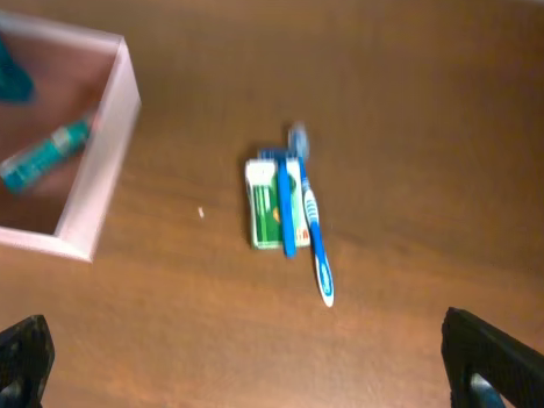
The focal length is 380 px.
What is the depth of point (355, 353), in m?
0.360
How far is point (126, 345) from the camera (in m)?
0.345
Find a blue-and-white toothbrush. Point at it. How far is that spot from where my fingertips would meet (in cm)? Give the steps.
Where the fingertips would meet: pixel (231, 336), depth ≈ 9.5 cm
Blue-and-white toothbrush: pixel (296, 138), depth ≈ 40.7 cm
Ahead = object depth - fingertip depth = 40.7 - 9.5 = 31.2 cm
Right of the fingertips ≈ 7.0 cm
Down from the fingertips ≈ -9.8 cm
Straight-line distance = √(ahead² + right² + down²) = √(31.2² + 7.0² + (-9.8)²) = 33.4 cm
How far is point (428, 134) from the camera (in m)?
0.453
